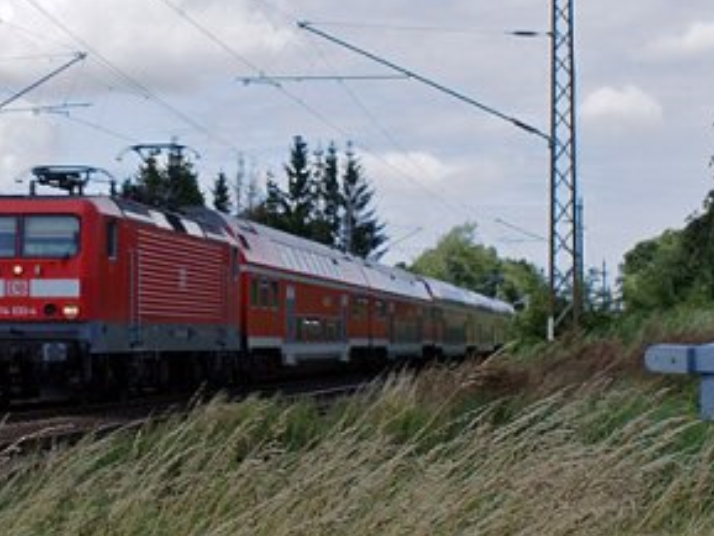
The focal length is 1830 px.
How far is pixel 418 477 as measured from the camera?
7.34 meters

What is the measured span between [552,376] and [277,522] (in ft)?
39.5

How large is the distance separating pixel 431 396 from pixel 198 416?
5463 millimetres

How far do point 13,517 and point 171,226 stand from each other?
24113mm

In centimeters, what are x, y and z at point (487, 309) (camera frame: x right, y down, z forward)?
(490, 157, 7005)

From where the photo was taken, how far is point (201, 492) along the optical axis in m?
7.58

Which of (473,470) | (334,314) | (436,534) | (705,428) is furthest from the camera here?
(334,314)

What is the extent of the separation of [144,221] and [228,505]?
22193 mm

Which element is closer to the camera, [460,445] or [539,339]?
[460,445]

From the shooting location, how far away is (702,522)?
744cm

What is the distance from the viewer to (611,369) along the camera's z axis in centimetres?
2030

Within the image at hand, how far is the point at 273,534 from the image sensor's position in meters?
6.34

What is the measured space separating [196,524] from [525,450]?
6.84 ft

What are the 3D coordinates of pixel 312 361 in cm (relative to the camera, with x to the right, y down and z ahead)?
(-101, 210, 4112)

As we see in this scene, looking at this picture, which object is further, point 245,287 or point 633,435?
point 245,287

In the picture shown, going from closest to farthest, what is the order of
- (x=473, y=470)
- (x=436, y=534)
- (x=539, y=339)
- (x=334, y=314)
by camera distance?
(x=436, y=534) < (x=473, y=470) < (x=539, y=339) < (x=334, y=314)

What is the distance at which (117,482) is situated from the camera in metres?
8.59

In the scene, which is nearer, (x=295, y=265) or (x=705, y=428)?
(x=705, y=428)

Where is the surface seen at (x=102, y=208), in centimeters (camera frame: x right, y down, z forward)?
(-388, -90, 2769)

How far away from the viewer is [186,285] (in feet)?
104

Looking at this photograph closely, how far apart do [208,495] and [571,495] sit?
1.59m

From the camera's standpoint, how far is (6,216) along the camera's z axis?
1105 inches

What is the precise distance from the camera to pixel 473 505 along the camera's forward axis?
7163mm
